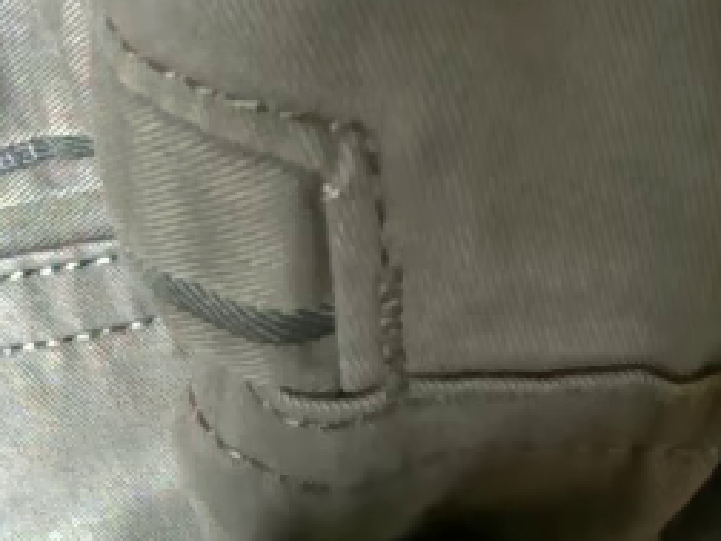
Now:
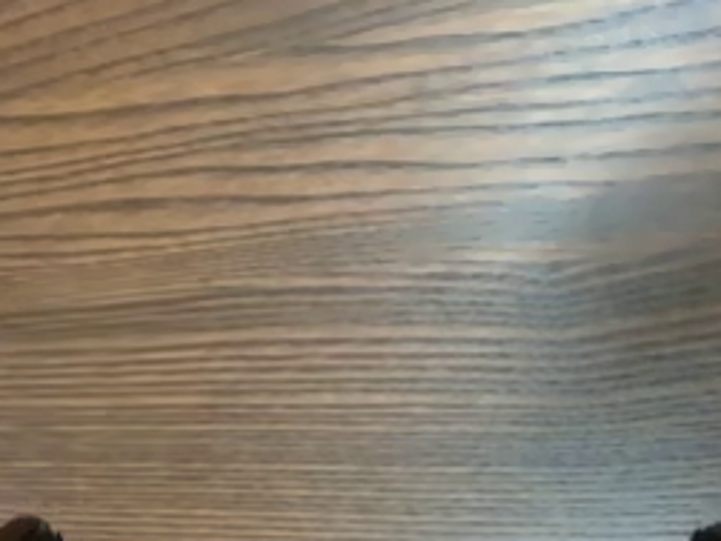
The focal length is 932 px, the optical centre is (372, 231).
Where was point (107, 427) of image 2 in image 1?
out of view
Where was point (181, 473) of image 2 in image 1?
out of view
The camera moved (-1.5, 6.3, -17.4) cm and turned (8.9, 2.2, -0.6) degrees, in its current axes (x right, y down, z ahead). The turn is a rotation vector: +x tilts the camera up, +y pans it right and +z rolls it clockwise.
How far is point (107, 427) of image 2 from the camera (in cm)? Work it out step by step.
In image 1: out of view, so can't triangulate
Depth by eye ≈ 32.2 cm
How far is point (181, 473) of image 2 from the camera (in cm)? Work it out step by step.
In image 1: out of view, so can't triangulate
Depth by eye ≈ 31.4 cm
